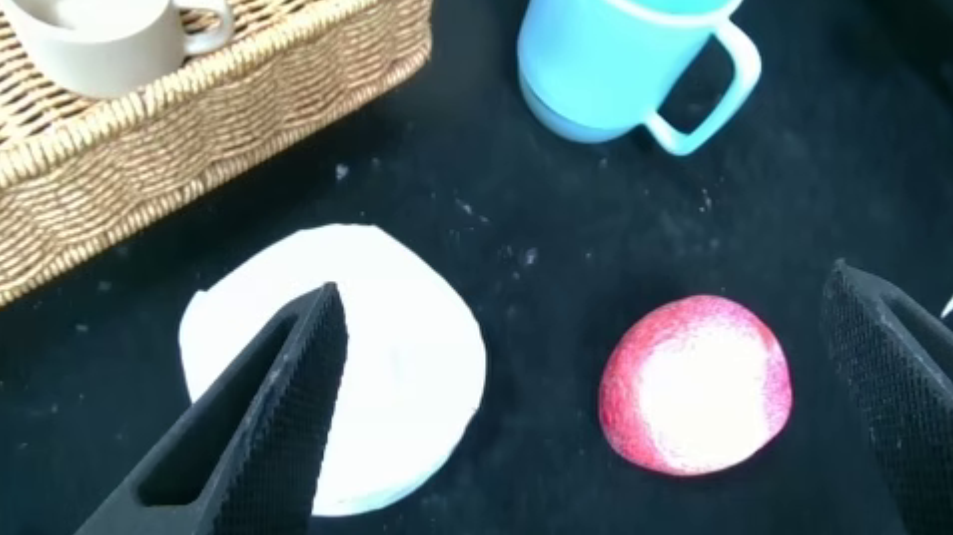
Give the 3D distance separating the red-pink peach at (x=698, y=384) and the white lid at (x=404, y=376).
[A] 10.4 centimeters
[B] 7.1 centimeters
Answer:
[A]
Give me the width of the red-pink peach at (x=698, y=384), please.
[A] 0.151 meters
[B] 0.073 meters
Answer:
[B]
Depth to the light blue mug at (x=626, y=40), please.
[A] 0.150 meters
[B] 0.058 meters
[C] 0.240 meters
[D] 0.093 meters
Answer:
[C]
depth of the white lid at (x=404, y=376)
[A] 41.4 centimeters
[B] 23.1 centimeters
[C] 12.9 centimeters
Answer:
[B]
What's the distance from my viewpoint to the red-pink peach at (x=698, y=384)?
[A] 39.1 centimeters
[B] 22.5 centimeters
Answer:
[B]
